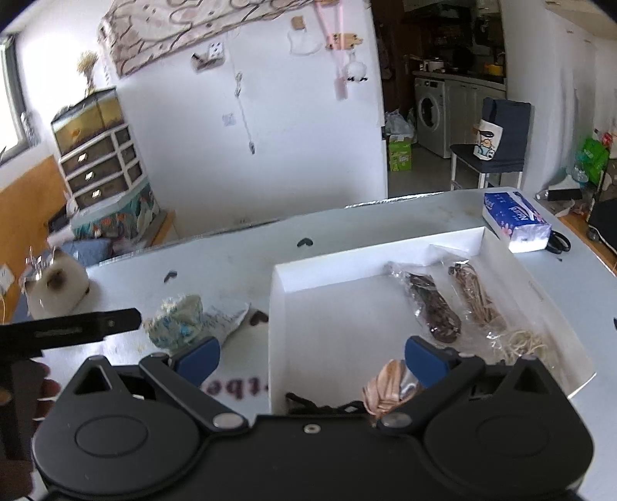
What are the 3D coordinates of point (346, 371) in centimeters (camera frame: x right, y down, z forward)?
(3.4, 11.1, 29.4)

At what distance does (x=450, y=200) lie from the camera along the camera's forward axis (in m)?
0.533

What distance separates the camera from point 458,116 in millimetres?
2018

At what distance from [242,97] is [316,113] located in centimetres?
32.8

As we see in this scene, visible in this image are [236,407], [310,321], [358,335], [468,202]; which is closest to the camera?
[236,407]

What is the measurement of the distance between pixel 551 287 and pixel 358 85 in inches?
43.59

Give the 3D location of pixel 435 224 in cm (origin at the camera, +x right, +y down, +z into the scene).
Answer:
(21.6, -7.8, 47.9)

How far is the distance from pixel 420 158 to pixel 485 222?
98.04 inches

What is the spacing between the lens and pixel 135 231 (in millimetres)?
1056

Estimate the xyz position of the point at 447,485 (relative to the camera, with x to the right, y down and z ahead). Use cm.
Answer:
(2.3, 3.8, 3.6)

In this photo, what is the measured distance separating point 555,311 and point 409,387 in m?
0.198

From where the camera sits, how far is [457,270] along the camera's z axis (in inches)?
14.13

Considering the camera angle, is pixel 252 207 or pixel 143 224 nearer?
pixel 143 224

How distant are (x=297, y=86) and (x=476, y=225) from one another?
3.176 feet

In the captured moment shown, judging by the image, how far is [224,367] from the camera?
32.2 centimetres

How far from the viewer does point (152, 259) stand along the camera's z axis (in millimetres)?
540

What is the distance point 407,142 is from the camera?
2.260m

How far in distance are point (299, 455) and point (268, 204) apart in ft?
4.574

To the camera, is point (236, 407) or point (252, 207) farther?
point (252, 207)

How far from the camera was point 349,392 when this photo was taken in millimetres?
275

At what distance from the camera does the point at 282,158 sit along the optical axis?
1.240 metres

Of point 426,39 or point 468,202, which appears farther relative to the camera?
point 426,39

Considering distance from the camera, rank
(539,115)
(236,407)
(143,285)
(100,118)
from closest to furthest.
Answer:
(236,407), (143,285), (100,118), (539,115)
